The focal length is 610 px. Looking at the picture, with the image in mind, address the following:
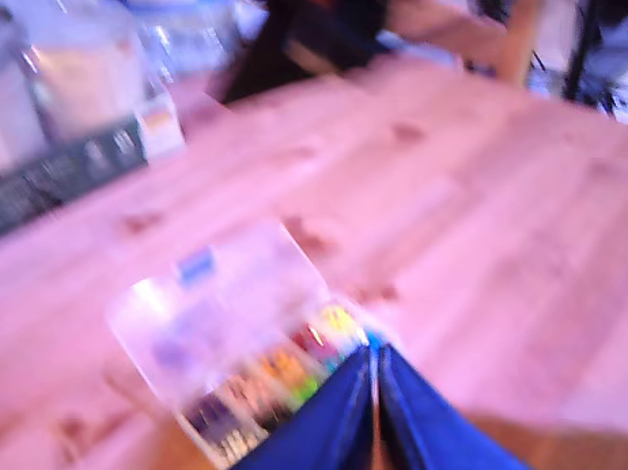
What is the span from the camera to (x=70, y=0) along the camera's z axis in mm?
561

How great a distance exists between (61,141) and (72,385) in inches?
8.17

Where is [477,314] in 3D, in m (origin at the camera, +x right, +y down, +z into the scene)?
(0.110, 0.053, 0.407)

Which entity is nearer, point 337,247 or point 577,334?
point 577,334

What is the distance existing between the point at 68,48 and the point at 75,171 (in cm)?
9.7

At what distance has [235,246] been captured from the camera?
41.5cm

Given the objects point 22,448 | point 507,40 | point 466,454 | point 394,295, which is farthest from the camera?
point 507,40

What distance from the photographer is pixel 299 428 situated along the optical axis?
0.095 metres

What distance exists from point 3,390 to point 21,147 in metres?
0.191

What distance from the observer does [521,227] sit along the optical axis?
0.477 metres

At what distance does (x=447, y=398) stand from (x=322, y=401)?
273 millimetres

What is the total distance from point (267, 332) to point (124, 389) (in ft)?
0.299

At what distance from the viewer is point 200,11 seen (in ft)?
2.225

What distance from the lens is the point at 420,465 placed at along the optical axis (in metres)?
0.083

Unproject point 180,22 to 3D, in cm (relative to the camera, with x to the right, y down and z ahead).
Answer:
(-14.3, -22.9, 67.2)

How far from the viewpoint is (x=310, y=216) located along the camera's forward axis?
500 millimetres

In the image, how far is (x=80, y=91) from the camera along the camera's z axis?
1.649 ft

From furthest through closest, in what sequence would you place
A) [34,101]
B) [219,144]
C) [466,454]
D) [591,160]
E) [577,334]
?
[219,144], [591,160], [34,101], [577,334], [466,454]

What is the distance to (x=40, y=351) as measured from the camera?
40.2 centimetres

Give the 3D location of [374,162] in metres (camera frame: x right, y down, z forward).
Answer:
(0.056, -0.067, 0.562)

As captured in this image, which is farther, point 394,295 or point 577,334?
point 394,295

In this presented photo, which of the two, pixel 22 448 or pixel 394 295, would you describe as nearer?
pixel 22 448

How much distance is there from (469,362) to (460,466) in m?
0.309
